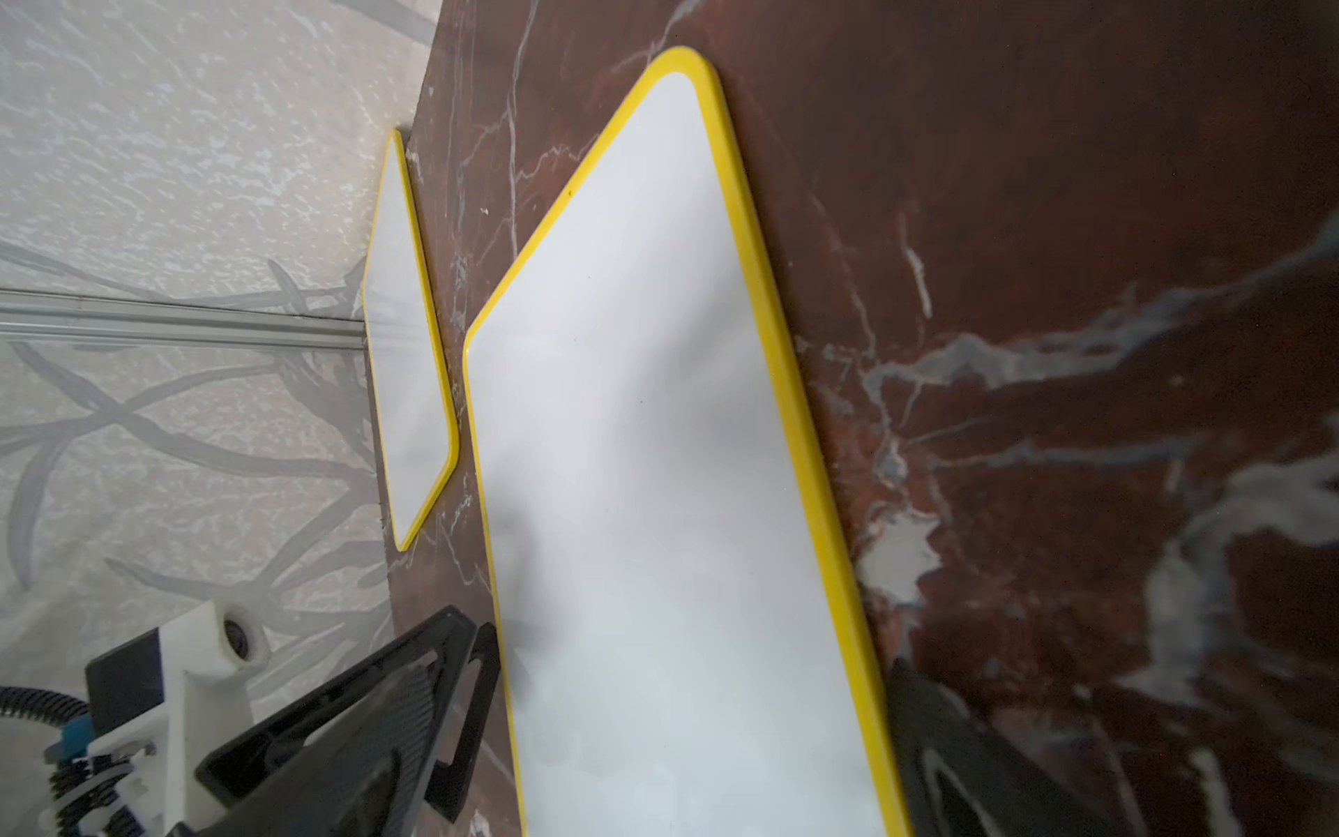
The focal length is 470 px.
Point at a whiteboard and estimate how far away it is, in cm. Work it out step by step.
Location: (411, 390)
Edge pixels: (382, 173), (429, 510)
Apparent size = sqrt((429 - 382)^2 + (510 - 173)^2) = 340 px
True size ≈ 30.3 cm
Distance from the camera = focal length * true size / apparent size = 470 * 30.3 / 340 = 41.9 cm
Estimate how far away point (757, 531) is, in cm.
11.9
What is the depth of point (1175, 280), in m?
0.066
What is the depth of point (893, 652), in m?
0.098
